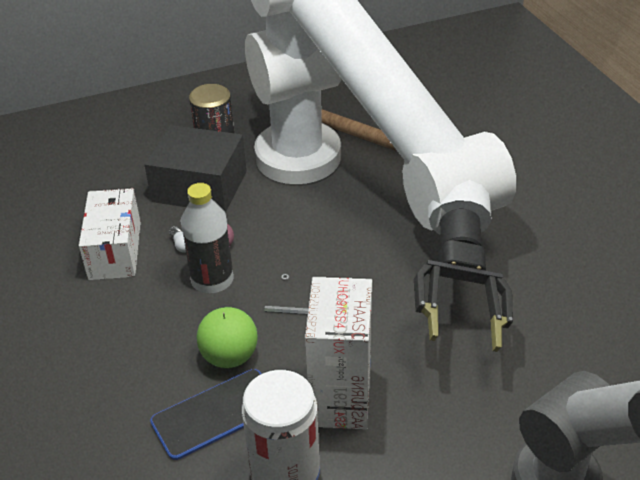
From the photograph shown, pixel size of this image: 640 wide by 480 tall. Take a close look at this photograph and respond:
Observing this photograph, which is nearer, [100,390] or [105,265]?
[100,390]

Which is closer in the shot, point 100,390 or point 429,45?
point 100,390

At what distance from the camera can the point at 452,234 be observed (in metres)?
1.16

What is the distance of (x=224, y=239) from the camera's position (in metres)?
1.23

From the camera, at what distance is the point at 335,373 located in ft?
3.37

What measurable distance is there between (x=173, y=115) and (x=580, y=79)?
75.7 centimetres

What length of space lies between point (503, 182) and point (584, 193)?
0.27 meters

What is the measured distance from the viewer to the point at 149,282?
1294mm

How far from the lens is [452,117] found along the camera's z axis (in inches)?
62.39

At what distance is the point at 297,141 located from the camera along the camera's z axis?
4.688 feet

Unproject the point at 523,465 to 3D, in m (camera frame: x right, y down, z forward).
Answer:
(0.230, 0.255, 1.010)

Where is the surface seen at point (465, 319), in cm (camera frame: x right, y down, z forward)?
(20.0, 10.9, 122.5)

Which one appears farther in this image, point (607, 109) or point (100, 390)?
point (607, 109)

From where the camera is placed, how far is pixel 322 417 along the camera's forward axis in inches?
42.66

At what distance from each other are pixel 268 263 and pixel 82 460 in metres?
0.40

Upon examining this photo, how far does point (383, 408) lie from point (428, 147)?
0.35 meters

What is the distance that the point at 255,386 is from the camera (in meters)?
0.97

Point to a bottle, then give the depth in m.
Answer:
[206,241], 1.208 m
